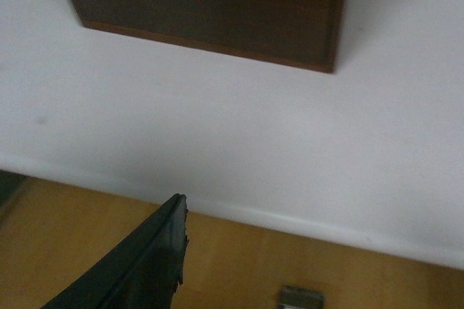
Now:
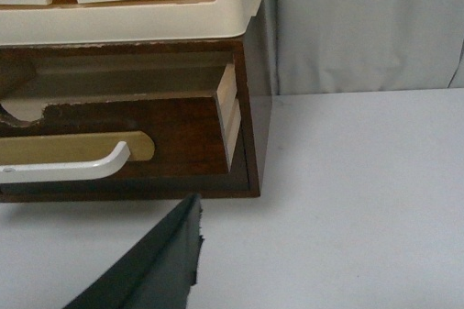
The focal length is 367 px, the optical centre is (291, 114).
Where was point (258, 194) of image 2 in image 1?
[330, 71]
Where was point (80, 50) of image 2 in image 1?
out of view
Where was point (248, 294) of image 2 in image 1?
[308, 163]
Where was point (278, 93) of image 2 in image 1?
out of view
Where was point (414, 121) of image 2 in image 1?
out of view
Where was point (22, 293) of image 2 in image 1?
[103, 112]
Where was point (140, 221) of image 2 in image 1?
[211, 71]
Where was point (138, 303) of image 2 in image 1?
on the gripper
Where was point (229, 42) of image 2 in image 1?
out of view
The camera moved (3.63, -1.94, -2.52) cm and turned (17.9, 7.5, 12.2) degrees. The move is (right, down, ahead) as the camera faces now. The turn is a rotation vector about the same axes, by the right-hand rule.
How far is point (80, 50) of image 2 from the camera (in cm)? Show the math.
In image 1: out of view, so can't triangulate
Depth by eye ≈ 36.5 cm
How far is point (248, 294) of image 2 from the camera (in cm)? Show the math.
In image 1: (308, 163)
Lens distortion: small
With the camera's turn undone = (308, 163) rotated by (-17.9, -7.5, -12.2) degrees = (283, 288)
Disparity in x = 283 - 248 = 35 px
Pixels from centre = 283 - 291 = -8 px
Depth = (focal length · move right - pixels from centre · move ahead) / disparity = (367 · 3.63 - (-8) · (-2.52)) / 35 = (1332.21 - 20.16) / 35 = 1312.05 / 35 = 37.5 cm
